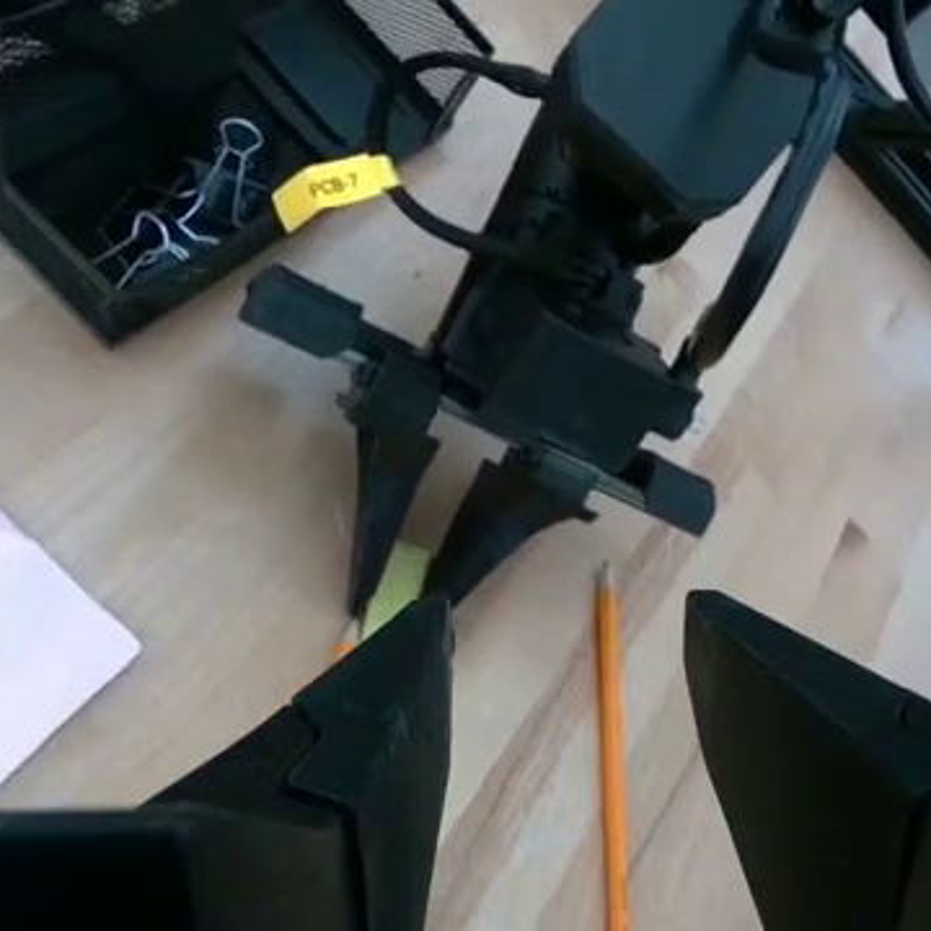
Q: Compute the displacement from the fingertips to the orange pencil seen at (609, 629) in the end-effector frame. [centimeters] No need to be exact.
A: 4 cm right, 13 cm down and 22 cm forward to reach the orange pencil seen at (609, 629).
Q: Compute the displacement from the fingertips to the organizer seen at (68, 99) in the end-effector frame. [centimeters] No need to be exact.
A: 15 cm left, 8 cm up and 21 cm forward to reach the organizer.
